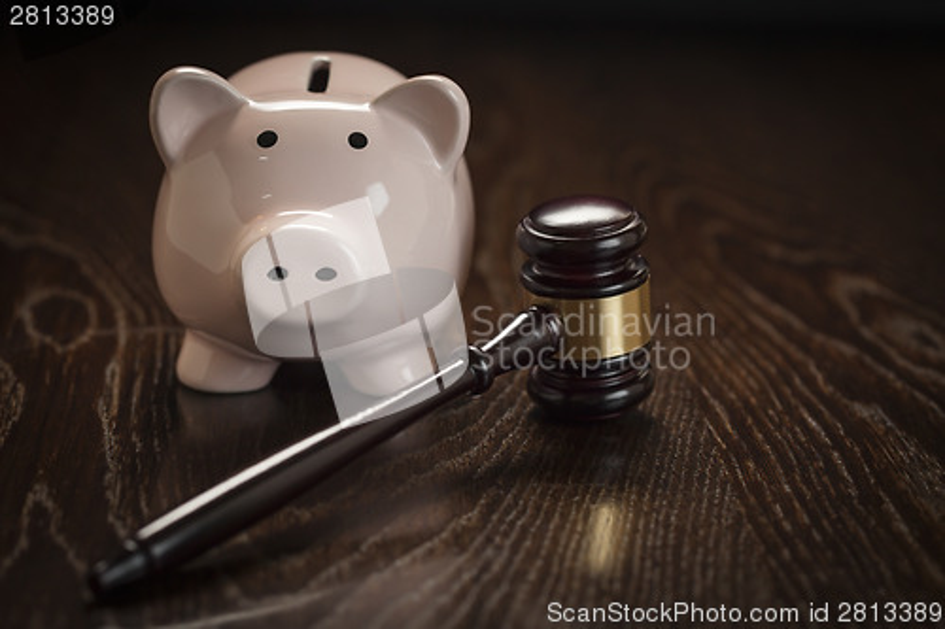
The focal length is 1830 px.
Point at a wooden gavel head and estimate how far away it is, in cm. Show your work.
Location: (590, 305)
Opposite edges: (579, 197), (600, 418)
Size in the image = √((600 - 579)² + (418 - 197)²) = 222 px
Physical size ≈ 9.1 cm
Depth = focal length · physical size / size in the image = 1830 · 9.1 / 222 = 75.0 cm
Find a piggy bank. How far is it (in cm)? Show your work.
Location: (299, 201)
Opposite edges: (174, 314), (439, 76)
Size in the image = √((439 - 174)² + (314 - 76)²) = 356 px
Physical size ≈ 14.6 cm
Depth = focal length · physical size / size in the image = 1830 · 14.6 / 356 = 75.1 cm
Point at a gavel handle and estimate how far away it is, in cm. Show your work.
Location: (307, 465)
Opposite edges: (91, 586), (556, 322)
Size in the image = √((556 - 91)² + (586 - 322)²) = 535 px
Physical size ≈ 19.1 cm
Depth = focal length · physical size / size in the image = 1830 · 19.1 / 535 = 65.3 cm
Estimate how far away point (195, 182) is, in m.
0.750
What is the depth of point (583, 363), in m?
0.752
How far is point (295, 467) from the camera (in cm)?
66.1
